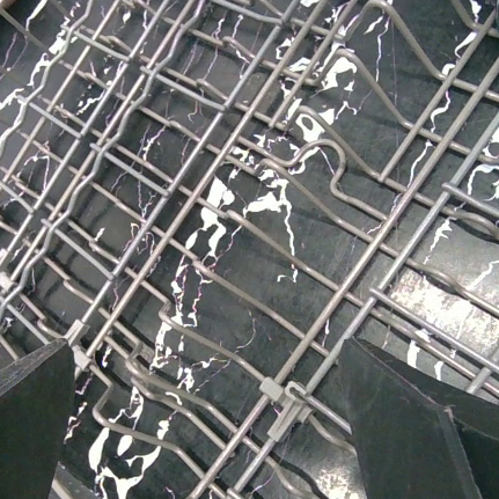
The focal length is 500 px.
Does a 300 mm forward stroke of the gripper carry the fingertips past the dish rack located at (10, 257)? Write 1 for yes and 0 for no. 1
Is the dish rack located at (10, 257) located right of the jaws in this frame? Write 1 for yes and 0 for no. 0
